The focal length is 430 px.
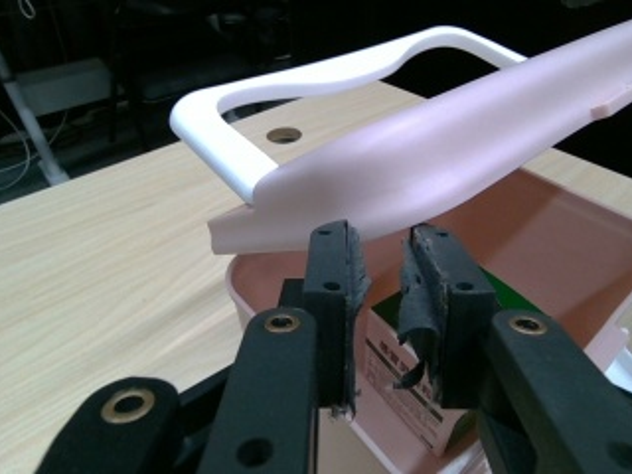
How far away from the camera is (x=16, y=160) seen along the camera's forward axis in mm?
1804

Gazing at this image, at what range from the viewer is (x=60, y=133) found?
6.185 feet

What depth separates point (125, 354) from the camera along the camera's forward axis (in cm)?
34.2

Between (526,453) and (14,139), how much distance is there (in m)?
2.239

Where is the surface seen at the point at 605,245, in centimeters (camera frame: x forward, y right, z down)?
(26.6, 18.9, 0.6)

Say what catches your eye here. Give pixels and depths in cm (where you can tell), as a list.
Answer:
- card (392, 376)
- lid (449, 149): 12.3 cm

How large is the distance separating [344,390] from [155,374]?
0.287 meters

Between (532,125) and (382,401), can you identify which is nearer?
(532,125)

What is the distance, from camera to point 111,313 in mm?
375

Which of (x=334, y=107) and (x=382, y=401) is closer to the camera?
(x=382, y=401)

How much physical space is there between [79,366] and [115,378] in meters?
0.033

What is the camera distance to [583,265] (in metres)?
0.282

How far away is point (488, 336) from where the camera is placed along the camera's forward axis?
71 mm

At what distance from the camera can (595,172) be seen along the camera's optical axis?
20.15 inches

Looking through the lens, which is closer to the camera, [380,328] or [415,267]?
[415,267]

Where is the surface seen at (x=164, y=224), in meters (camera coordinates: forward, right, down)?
(0.465, -0.159, -0.014)

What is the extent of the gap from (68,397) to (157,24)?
1.154m

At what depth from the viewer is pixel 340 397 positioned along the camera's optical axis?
0.080m
